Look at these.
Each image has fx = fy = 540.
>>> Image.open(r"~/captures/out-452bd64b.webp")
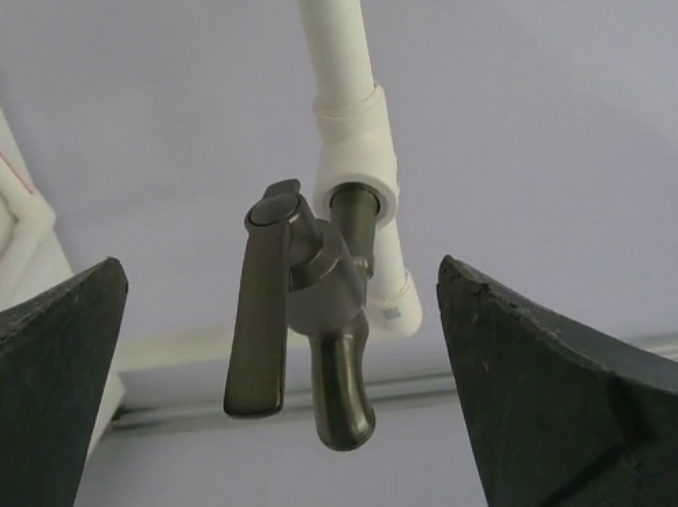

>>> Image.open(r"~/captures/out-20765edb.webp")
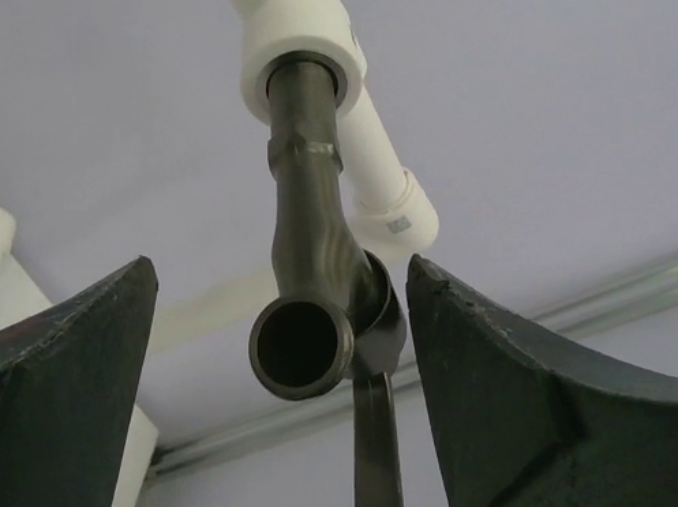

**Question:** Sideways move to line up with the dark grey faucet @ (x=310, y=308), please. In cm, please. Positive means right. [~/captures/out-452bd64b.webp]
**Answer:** 0.9

